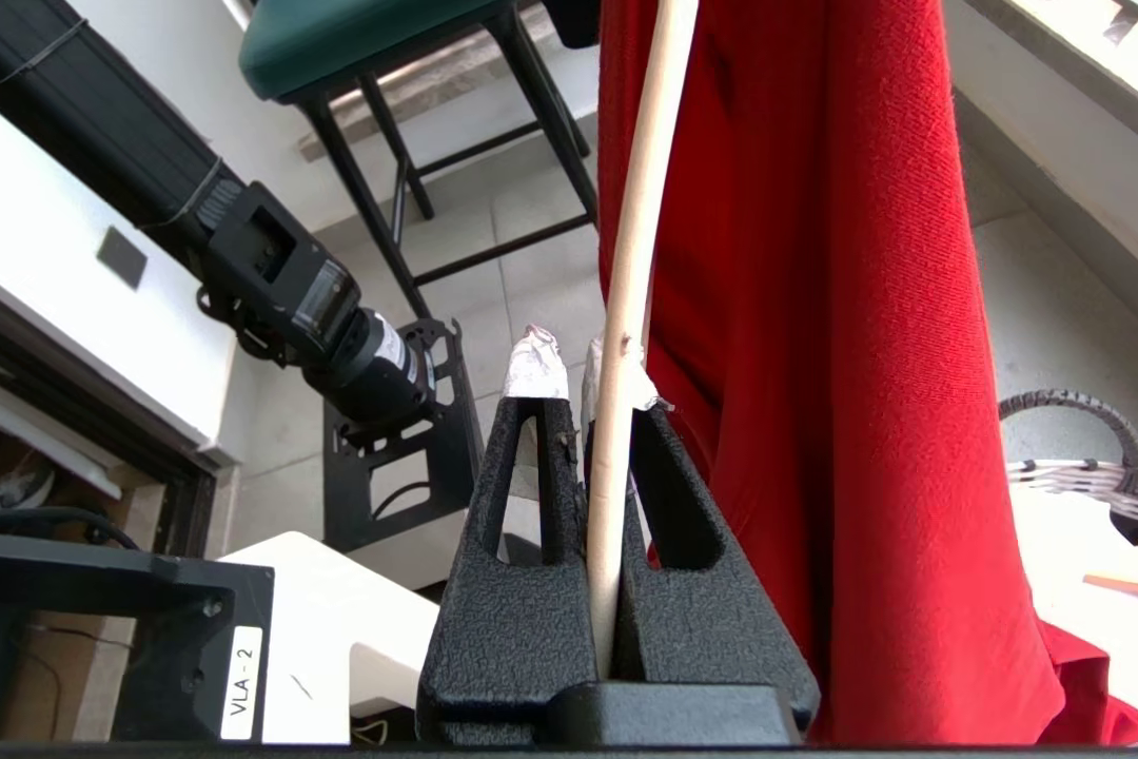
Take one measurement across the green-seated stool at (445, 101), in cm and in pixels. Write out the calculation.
Physical size ≈ 37.3 cm
Opposite edges: (334, 164), (536, 51)
Size in pixels = √((536 - 334)² + (164 - 51)²) = 231 px
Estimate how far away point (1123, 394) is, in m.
0.841
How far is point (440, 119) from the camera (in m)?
1.459
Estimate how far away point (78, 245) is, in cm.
118.8
